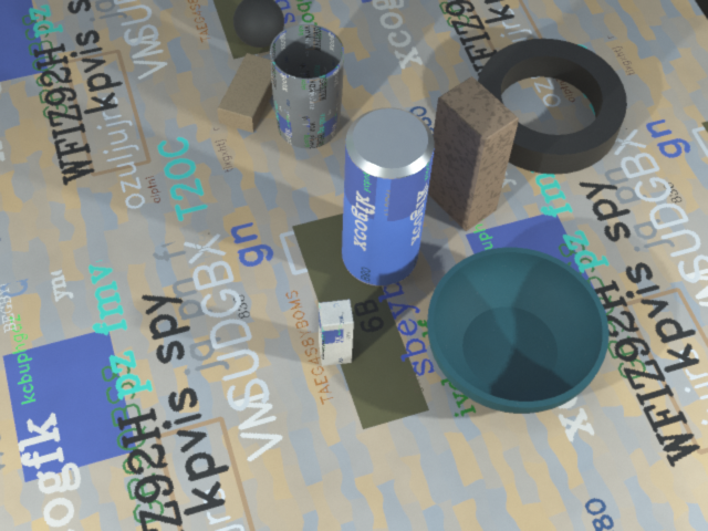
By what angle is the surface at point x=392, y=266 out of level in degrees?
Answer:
90
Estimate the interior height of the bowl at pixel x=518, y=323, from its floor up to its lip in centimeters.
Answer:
3.4
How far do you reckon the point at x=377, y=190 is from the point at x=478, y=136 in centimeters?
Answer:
8.3
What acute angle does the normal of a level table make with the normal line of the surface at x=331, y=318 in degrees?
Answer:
1
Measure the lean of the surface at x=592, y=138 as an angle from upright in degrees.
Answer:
90
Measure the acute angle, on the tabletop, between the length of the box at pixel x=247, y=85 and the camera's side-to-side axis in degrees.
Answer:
71
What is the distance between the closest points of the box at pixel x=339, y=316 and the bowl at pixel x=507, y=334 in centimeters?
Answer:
4.8
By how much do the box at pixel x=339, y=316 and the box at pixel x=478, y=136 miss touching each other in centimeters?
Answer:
12.1
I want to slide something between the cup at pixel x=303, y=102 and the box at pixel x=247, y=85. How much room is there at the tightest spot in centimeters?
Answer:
1.1
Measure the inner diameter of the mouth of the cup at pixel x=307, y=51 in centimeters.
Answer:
4.9
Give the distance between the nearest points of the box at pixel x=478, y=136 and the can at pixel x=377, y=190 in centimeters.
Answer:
3.4
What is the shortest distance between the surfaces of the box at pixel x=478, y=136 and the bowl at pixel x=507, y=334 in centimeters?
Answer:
4.0
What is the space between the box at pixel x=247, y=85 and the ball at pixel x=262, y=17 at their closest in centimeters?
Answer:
1.2
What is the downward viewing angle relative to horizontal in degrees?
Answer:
59
